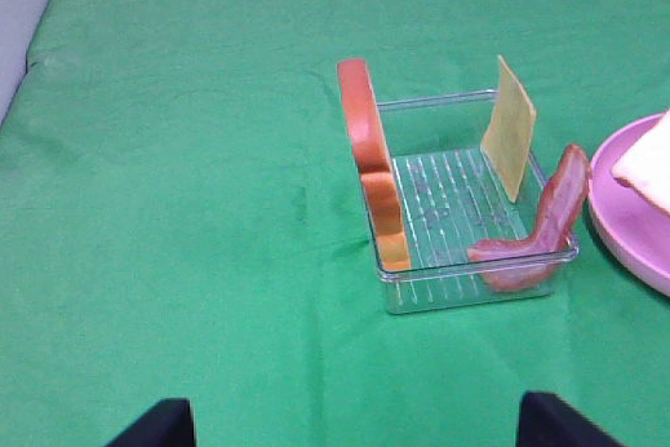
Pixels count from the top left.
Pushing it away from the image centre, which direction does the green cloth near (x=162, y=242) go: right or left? left
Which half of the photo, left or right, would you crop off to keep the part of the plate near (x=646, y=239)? left
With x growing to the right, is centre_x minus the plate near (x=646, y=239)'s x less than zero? yes
